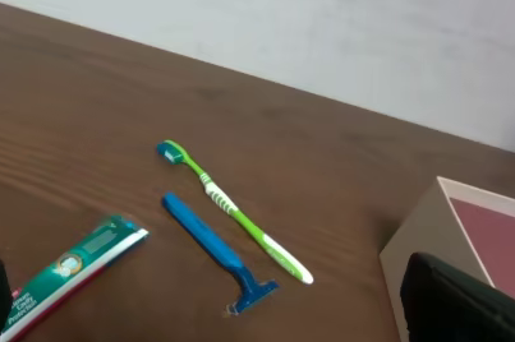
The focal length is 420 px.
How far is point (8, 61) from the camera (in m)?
0.485
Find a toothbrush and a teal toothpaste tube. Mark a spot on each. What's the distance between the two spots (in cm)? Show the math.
Toothbrush: at (169, 148), depth ~ 40.1 cm
Teal toothpaste tube: at (118, 235), depth ~ 29.6 cm
Offset across the image ~ 6.5 cm
Depth offset = 40.1 - 29.6 = 10.5 cm
Distance = sqrt(offset across the image**2 + depth offset**2) = sqrt(6.5**2 + 10.5**2) = 12.3 cm
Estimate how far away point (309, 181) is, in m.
0.431
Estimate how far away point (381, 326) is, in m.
0.300
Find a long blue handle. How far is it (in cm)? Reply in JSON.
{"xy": [222, 254], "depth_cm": 30.0}
